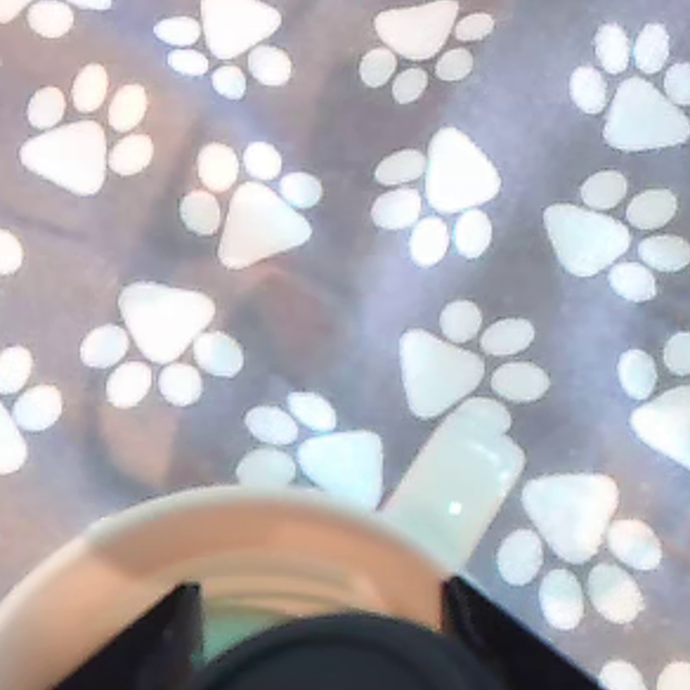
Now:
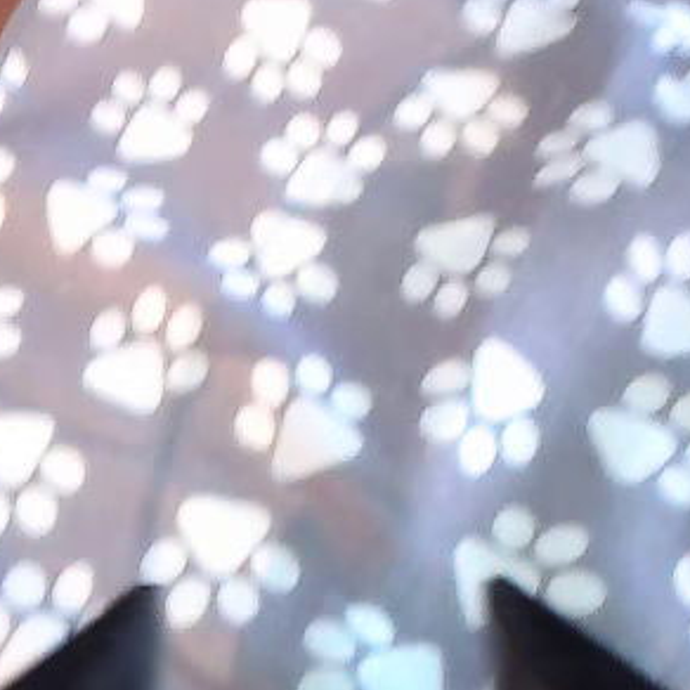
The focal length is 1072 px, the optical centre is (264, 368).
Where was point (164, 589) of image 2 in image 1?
[104, 372]
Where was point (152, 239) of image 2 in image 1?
[93, 13]
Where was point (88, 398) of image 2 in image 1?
[26, 177]
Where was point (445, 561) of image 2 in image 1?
[391, 351]
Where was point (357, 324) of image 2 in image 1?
[310, 111]
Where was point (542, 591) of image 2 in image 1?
[485, 381]
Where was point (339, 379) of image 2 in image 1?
[289, 166]
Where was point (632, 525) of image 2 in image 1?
[580, 319]
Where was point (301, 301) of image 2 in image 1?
[252, 83]
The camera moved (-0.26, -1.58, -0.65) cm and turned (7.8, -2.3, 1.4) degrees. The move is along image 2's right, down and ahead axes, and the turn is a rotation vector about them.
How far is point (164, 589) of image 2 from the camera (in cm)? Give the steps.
In image 1: (104, 372)
Lens distortion: small
Without the rotation = (104, 372) rotated by (-7.8, 2.3, -1.4) degrees = (148, 522)
Parallax in y = 522 - 589 = -67 px
Pixels from centre = 522 - 368 = 154 px
Depth = (focal length * move down - pixels from centre * move ahead) / parallax = (1072 * (-1.58) - 154 * (-0.65)) / (-67) = (-1693.76 - (-100.1)) / (-67) = -1593.66 / (-67) = 23.8 cm
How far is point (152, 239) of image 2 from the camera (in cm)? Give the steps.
In image 1: (93, 13)
Lens distortion: small
Without the rotation = (93, 13) rotated by (-7.8, 2.3, -1.4) degrees = (135, 174)
Parallax in y = 174 - 239 = -65 px
Pixels from centre = 174 - 368 = -194 px
Depth = (focal length * move down - pixels from centre * move ahead) / parallax = (1072 * (-1.58) - (-194) * (-0.65)) / (-65) = (-1693.76 - 126.1) / (-65) = -1819.86 / (-65) = 28.0 cm
